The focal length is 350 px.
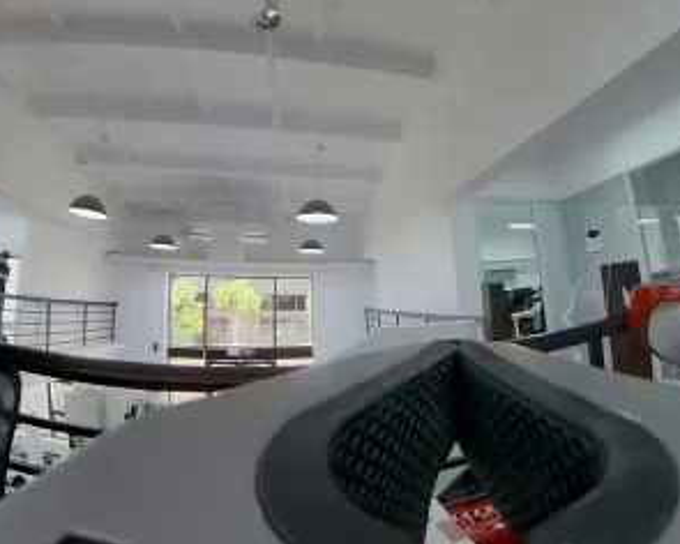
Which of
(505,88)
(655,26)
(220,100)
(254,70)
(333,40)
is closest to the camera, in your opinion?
(655,26)

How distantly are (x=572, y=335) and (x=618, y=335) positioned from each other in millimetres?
315

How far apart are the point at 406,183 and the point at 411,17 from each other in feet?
8.19

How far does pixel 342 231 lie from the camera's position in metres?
8.38

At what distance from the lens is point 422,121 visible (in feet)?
14.26

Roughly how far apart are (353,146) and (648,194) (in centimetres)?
459.3

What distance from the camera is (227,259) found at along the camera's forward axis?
27.455 feet

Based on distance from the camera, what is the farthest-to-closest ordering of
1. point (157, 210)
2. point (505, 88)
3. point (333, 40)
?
1. point (157, 210)
2. point (333, 40)
3. point (505, 88)

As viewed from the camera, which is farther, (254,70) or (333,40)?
(254,70)

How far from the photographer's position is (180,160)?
6.45 metres

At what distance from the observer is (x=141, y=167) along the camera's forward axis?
6.34 m

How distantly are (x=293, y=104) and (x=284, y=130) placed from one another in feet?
1.41

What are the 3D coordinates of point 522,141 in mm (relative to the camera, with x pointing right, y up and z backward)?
(1269, 901, -2109)

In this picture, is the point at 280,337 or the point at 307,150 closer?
the point at 307,150

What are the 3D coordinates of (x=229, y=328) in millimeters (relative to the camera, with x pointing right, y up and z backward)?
(-2614, -1362, -8766)

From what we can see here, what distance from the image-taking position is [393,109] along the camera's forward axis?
4.71 m

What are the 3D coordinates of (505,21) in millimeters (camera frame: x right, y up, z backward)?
(1289, 2075, -2162)

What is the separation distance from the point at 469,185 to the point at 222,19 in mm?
3204

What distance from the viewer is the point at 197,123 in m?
5.06

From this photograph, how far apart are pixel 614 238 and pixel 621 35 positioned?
316.7 centimetres

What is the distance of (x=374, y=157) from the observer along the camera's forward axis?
6.25 metres

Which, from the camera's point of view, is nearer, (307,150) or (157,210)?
(307,150)

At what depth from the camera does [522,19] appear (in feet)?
6.34
